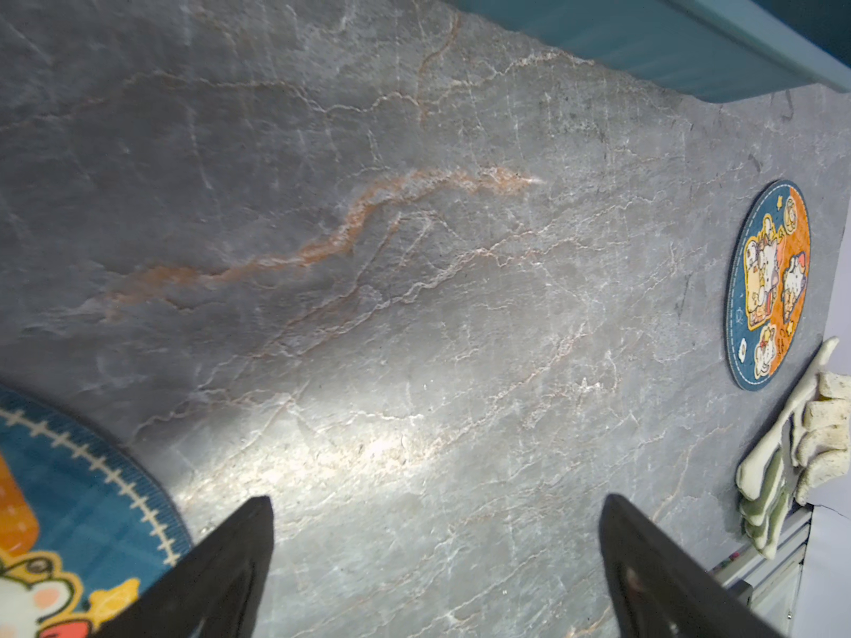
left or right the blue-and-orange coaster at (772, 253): right
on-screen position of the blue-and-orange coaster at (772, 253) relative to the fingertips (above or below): above
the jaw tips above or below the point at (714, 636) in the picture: above
